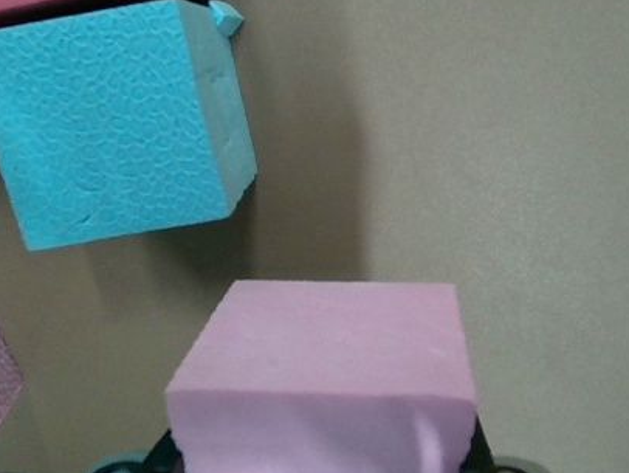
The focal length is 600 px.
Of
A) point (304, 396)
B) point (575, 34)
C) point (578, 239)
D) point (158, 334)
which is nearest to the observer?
point (304, 396)

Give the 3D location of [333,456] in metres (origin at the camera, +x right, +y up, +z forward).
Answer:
(0.004, -0.044, 0.123)

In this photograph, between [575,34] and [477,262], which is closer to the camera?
[575,34]

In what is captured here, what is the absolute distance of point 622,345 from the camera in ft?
0.790

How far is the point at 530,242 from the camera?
0.229 metres

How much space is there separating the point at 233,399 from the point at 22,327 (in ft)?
0.534

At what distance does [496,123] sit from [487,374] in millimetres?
105

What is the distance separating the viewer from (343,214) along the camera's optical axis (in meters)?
0.229

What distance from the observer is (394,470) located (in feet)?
0.401

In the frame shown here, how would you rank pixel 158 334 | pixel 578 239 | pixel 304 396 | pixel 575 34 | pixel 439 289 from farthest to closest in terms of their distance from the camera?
pixel 158 334
pixel 578 239
pixel 575 34
pixel 439 289
pixel 304 396

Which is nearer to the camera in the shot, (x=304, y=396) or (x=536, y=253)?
(x=304, y=396)

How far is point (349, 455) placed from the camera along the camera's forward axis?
0.122 m

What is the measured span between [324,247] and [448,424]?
123 millimetres

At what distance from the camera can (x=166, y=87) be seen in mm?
158

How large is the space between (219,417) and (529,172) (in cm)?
15.2

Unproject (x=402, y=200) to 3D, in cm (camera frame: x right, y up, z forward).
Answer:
(3.3, 1.4, 22.6)

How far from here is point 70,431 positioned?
265mm

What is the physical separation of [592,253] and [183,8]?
174 mm

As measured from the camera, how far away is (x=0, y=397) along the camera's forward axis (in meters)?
0.236

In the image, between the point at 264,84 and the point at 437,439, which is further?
the point at 264,84

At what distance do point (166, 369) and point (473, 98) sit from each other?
162 millimetres

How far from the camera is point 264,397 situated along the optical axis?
0.393 feet

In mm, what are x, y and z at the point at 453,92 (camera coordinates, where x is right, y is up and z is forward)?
(50, 52, 212)
